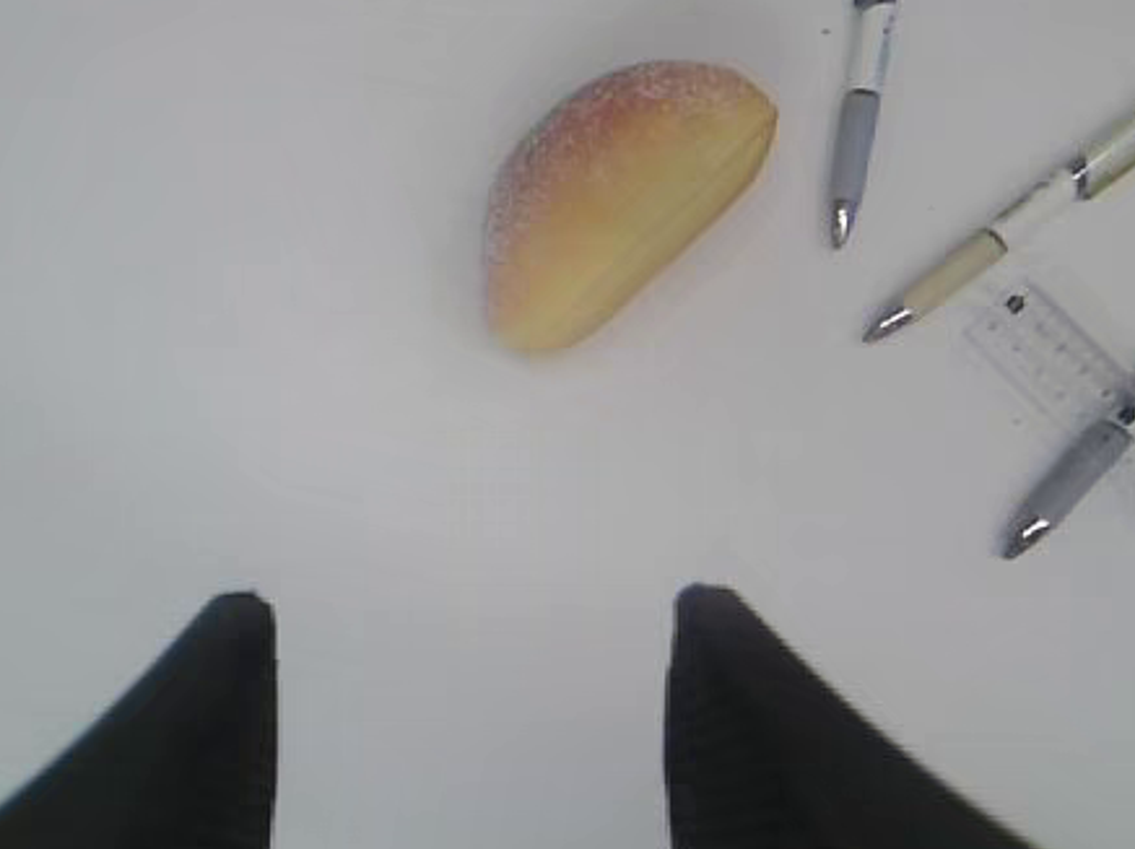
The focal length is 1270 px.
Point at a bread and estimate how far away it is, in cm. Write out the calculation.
Position in the image: (658, 144)
Opposite edges: (485, 305), (733, 71)
Size in the image = √((733 − 485)² + (305 − 71)²) = 341 px
True size ≈ 10.8 cm
Distance from the camera = focal length × true size ÷ size in the image = 1270 × 10.8 ÷ 341 = 40.2 cm
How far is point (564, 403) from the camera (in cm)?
43.9
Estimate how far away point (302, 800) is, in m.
0.42
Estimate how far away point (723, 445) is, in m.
0.43
